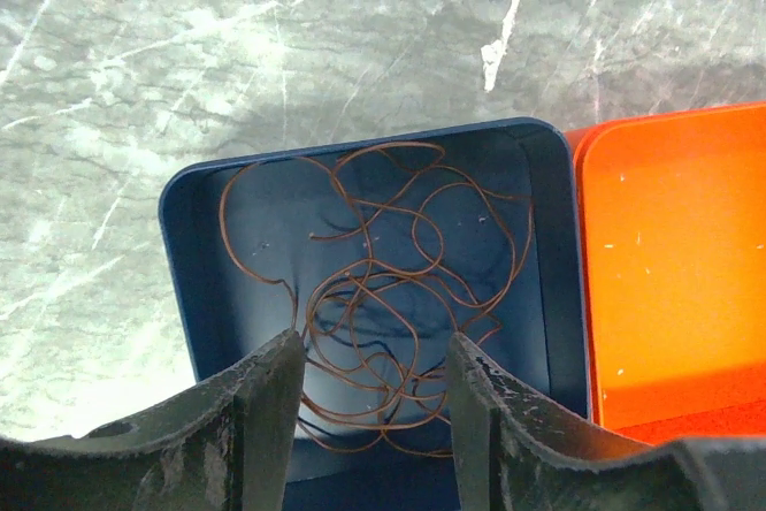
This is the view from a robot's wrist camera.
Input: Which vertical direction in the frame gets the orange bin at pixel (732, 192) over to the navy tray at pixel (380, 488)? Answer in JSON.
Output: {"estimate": "down"}
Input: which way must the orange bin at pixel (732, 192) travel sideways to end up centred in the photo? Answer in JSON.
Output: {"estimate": "left"}
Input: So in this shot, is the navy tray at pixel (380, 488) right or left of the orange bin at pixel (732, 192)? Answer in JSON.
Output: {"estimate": "left"}
